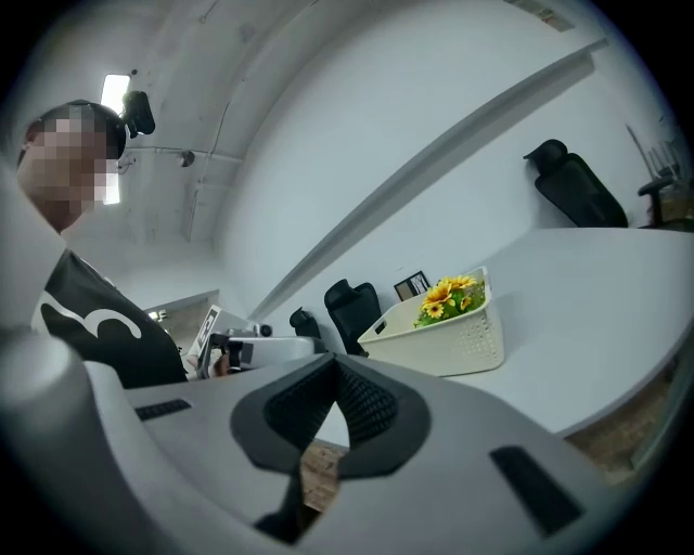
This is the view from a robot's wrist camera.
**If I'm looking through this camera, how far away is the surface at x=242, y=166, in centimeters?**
151.3 centimeters, roughly.

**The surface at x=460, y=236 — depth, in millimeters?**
That's 816 millimeters.

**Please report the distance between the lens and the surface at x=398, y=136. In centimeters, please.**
The surface at x=398, y=136 sits about 73.2 centimeters away.

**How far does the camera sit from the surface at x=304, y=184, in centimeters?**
Estimated at 113.6 centimeters.

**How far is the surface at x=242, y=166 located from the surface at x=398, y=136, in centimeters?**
I get 173.0 centimeters.

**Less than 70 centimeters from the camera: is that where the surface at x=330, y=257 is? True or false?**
False

